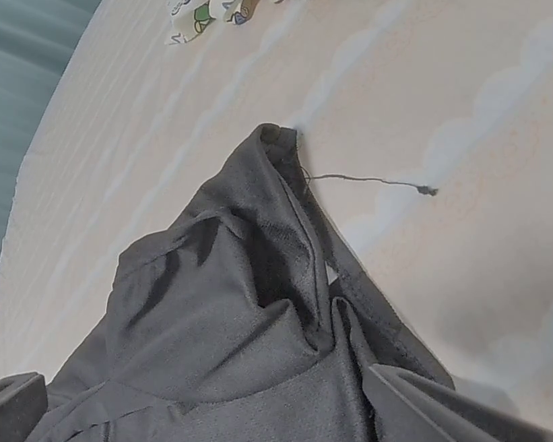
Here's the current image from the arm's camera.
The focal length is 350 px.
For point (8, 142) and point (203, 381), which is farther from the camera?
=> Point (8, 142).
Straight-line distance, point (457, 301) to point (125, 186)?
=> 319 millimetres.
I'd like to know which is nearer the camera: point (275, 306) or point (310, 184).
=> Point (275, 306).
Give an estimate of the distance between point (203, 381) and point (310, 184).
=> 117 millimetres.
What's farther from the viewpoint: point (244, 25) or point (125, 186)?
=> Point (125, 186).
Does point (457, 301) fall at a range of less than 90 millimetres from the camera?
=> No.
How far is point (275, 306) to point (8, 142)?
=> 1988 millimetres.
